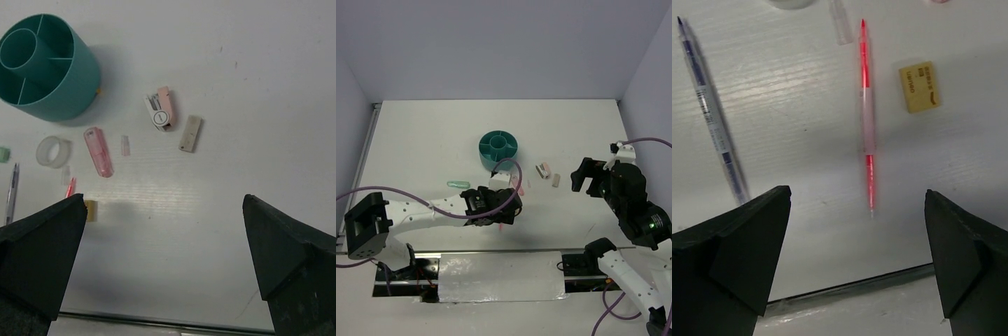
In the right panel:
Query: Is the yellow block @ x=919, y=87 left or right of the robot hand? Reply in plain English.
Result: The side of the gripper that the yellow block @ x=919, y=87 is on is the right.
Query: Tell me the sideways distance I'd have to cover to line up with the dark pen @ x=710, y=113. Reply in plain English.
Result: In the left-right direction, the dark pen @ x=710, y=113 is displaced from the claw by 107 millimeters left.
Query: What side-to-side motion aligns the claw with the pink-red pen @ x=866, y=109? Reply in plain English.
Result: The left-right offset of the pink-red pen @ x=866, y=109 with respect to the end effector is 5 millimeters right.
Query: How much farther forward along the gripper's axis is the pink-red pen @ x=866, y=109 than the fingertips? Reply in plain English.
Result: Moving straight along its axis, the tool tip reaches the level of the pink-red pen @ x=866, y=109 after 82 millimeters.
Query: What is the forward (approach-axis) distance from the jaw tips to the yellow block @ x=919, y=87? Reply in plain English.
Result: The gripper's remaining advance to be level with the yellow block @ x=919, y=87 is 85 millimeters.
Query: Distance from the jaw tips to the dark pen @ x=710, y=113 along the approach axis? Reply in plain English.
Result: In the gripper's forward direction, the gap from the tips to the dark pen @ x=710, y=113 measures 74 millimeters.
